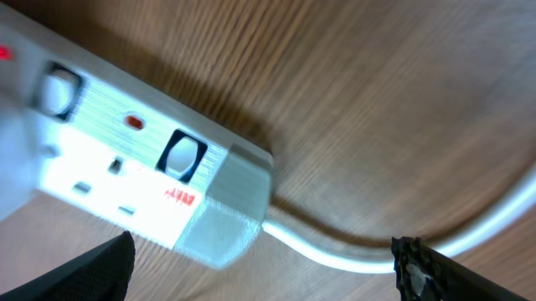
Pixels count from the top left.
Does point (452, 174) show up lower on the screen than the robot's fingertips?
No.
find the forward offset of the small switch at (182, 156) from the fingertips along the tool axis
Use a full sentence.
To be level with the small switch at (182, 156), the gripper must still advance 3.1 centimetres.
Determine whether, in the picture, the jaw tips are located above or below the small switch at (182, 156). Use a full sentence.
The jaw tips appear below the small switch at (182, 156) in the picture.
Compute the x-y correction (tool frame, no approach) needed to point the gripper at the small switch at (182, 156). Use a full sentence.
Before approaching the small switch at (182, 156), the arm must first move 3.5 centimetres left and 2.1 centimetres up.
